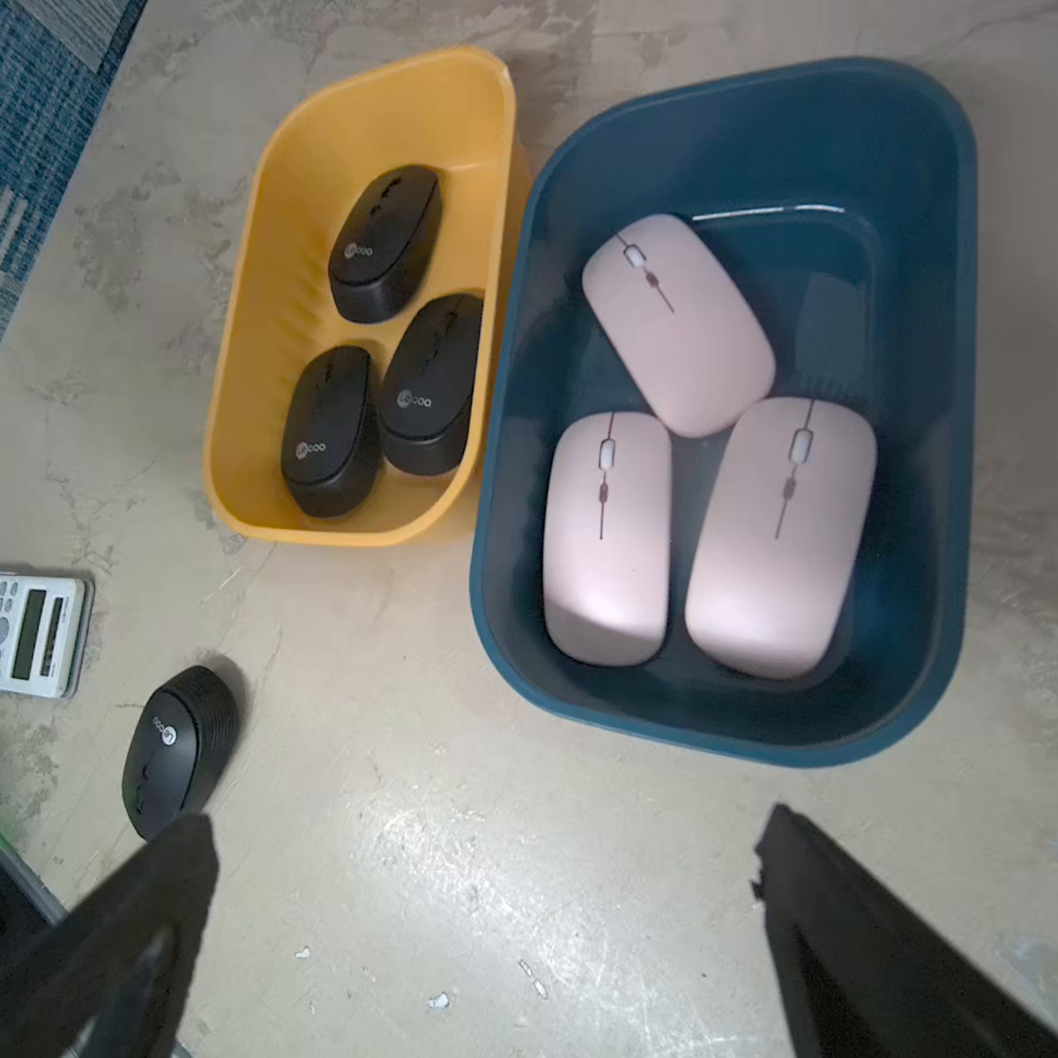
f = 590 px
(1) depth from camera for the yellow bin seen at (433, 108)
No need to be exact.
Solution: 332 millimeters
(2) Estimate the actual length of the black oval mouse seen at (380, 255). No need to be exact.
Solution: 94 millimeters
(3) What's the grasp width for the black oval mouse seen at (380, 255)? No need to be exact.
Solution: 57 millimeters
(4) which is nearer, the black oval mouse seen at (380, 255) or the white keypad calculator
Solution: the black oval mouse
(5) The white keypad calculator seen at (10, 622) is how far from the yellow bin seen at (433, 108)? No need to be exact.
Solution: 441 millimeters
